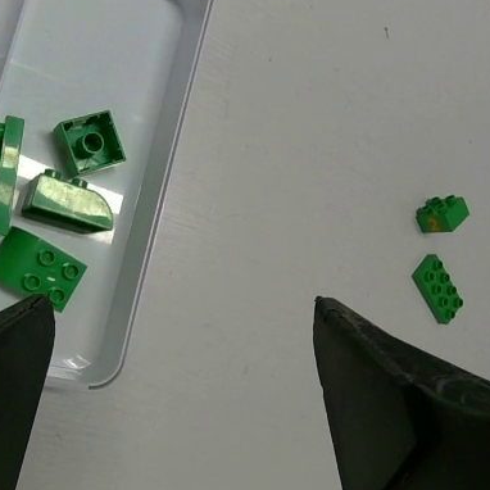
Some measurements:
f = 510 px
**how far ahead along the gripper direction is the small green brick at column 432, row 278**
Approx. 0.196m.

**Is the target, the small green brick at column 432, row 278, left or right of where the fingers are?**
Right.

